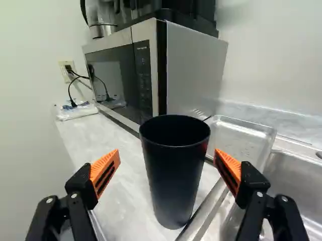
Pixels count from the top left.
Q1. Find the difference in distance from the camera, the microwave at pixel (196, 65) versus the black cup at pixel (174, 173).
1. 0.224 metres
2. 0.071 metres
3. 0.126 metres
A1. 1. 0.224 metres

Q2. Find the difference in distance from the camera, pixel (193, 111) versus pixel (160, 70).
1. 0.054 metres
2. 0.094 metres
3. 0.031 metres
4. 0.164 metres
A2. 4. 0.164 metres

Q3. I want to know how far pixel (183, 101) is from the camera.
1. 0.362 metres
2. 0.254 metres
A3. 1. 0.362 metres

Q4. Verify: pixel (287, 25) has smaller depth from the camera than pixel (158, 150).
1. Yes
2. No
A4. 2. No

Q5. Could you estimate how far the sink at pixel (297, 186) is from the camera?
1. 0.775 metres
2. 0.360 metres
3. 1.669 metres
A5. 2. 0.360 metres

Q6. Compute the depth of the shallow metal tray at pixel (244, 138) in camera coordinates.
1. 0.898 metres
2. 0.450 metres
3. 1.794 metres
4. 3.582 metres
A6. 2. 0.450 metres

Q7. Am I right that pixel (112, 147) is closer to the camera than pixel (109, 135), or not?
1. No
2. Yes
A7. 2. Yes

